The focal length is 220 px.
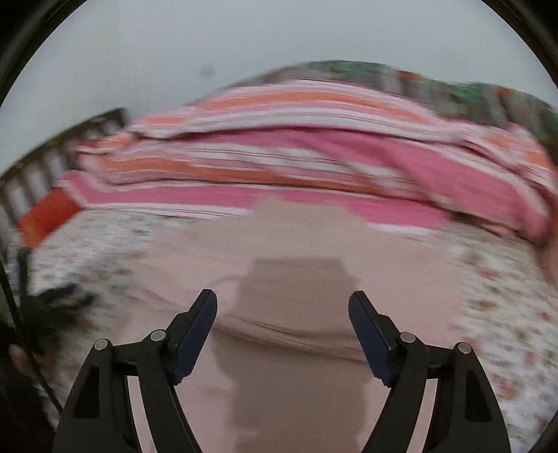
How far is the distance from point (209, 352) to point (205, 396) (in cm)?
4.2

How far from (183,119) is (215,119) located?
0.109 meters

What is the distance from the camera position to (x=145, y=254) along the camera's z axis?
291mm

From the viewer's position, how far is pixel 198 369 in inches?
5.85

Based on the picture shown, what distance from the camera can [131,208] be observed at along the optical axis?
425 mm

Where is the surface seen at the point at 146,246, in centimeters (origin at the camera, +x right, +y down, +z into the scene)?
(-23.0, 1.5, 30.8)

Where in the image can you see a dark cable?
(29,356)

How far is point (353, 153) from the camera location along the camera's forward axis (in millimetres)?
305

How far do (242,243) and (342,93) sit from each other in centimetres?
30.8

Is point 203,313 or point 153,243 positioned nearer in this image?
point 203,313

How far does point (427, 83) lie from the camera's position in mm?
310

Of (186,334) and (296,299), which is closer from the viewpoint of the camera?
(186,334)

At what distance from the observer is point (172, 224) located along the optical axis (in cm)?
35.6

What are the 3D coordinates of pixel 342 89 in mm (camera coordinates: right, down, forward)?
(107, -271, 315)

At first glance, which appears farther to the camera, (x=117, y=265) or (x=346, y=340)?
(x=117, y=265)

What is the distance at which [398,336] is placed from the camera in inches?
2.85

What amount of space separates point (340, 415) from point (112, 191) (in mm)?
766

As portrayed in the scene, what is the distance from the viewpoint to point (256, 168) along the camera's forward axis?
1.234ft
